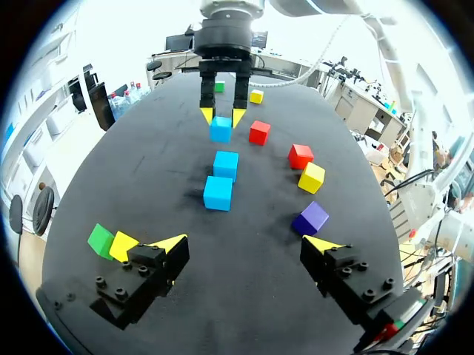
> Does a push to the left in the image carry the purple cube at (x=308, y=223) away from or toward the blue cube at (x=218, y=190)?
toward
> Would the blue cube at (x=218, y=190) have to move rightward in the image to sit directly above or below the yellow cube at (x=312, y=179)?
yes
